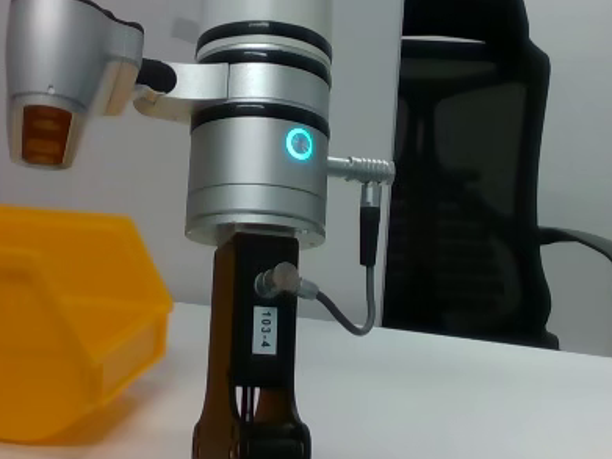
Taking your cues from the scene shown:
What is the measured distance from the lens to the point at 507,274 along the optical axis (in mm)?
1882

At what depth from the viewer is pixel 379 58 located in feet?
2.873

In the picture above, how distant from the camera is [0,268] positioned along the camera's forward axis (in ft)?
1.770

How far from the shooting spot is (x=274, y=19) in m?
0.409

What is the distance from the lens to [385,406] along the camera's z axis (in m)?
0.668

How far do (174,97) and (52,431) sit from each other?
10.03 inches

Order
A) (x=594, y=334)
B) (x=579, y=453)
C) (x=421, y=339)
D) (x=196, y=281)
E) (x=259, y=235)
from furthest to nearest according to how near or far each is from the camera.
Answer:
(x=594, y=334), (x=196, y=281), (x=421, y=339), (x=579, y=453), (x=259, y=235)

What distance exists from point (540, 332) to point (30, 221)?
4.590ft

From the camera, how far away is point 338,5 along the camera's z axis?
87.4 centimetres

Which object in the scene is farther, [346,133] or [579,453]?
[346,133]

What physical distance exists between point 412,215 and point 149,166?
106.0 cm

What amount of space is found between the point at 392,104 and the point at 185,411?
374 millimetres

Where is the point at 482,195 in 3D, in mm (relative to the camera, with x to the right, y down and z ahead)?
(350, -69, 1892)

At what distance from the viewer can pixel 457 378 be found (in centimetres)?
73.8

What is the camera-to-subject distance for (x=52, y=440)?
0.582m

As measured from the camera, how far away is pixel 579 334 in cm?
250.3

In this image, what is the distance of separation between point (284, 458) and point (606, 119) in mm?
2403

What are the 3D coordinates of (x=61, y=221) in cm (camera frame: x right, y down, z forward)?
(-17.1, -0.6, 66.5)

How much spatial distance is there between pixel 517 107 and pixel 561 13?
31.91 inches

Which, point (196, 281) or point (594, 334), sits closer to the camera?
point (196, 281)

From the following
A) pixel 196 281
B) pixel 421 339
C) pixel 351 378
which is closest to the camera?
pixel 351 378

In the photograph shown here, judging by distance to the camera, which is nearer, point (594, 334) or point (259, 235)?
point (259, 235)

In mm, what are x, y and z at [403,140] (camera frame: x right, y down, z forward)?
(197, -182, 1932)
